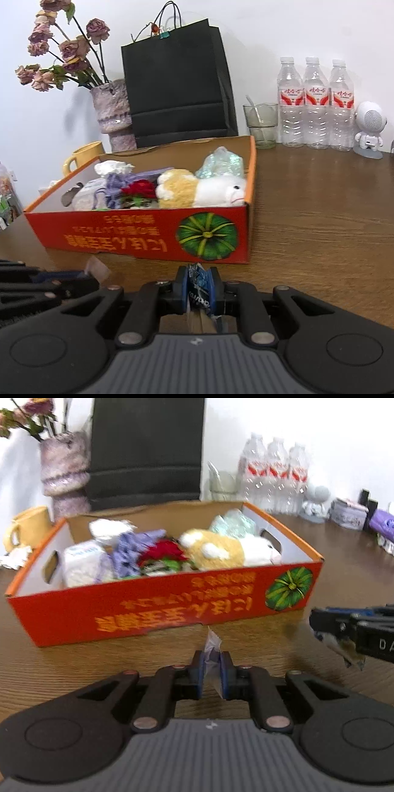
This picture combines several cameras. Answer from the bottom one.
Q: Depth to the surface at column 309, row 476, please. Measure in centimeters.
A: approximately 55.7 centimeters
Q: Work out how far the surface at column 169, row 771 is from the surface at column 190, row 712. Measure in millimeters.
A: approximately 134 millimeters
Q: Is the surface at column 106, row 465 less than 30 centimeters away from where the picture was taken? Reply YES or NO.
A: NO
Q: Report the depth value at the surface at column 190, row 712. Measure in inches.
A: approximately 6.4 inches
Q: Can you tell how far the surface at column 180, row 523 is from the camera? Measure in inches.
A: approximately 15.4 inches
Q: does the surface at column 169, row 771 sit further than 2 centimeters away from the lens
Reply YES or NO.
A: YES
